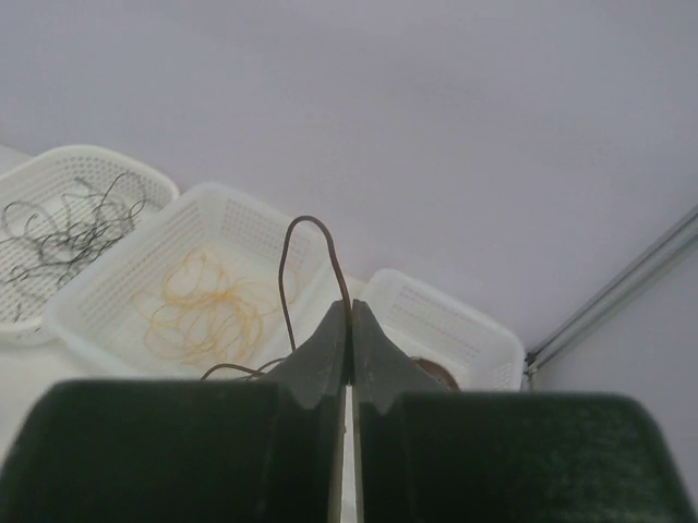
**Question:** Quick one: depth of point (666, 254)?
(A) 131.2 cm
(B) 59.9 cm
**Answer:** B

**Question:** What's the depth to point (255, 355)?
(A) 64.3 cm
(B) 43.0 cm
(C) 28.8 cm
**Answer:** A

**Question:** What is the direct line distance between point (392, 172) and point (666, 254)?
(A) 79.6 cm
(B) 154.9 cm
(C) 301.8 cm
(D) 40.9 cm
**Answer:** D

**Question:** What distance is point (541, 77) from the camera at?
(A) 24.3 cm
(B) 50.0 cm
**Answer:** B

**Question:** Does point (392, 172) fall at a range of less than 40 cm from the camera?
(A) Yes
(B) No
**Answer:** B

**Question:** Give an estimate of the distance between point (271, 76) and point (129, 43).
(A) 11.2 cm
(B) 21.2 cm
(C) 40.4 cm
(D) 76.8 cm
**Answer:** B

